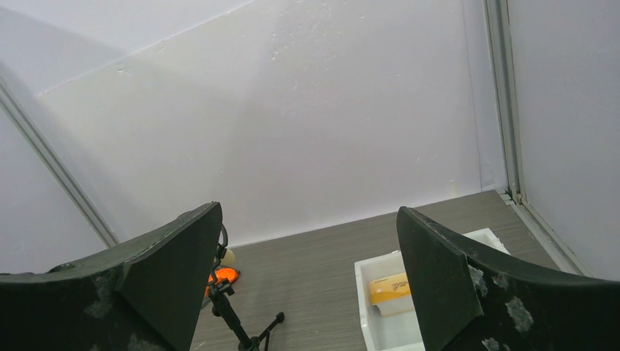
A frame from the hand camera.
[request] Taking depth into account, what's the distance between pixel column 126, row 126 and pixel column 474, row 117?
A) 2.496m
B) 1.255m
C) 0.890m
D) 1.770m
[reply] C) 0.890m
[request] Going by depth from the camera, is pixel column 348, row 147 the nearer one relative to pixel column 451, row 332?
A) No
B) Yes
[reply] A) No
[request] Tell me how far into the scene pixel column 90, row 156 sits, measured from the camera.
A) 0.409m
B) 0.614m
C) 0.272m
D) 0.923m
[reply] D) 0.923m
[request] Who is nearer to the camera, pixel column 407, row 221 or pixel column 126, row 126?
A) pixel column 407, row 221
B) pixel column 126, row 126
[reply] A) pixel column 407, row 221
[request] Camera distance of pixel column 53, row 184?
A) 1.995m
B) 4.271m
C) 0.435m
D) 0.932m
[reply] D) 0.932m
